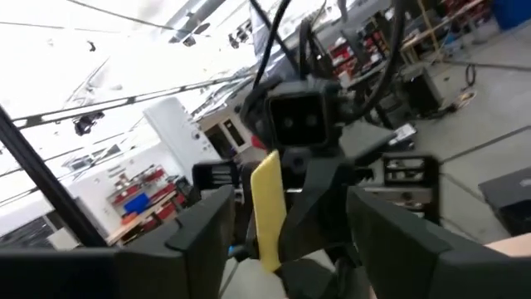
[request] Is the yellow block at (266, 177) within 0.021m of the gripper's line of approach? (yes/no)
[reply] Yes
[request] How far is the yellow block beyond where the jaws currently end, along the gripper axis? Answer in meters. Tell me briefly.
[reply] Roughly 0.024m ahead of the tips.
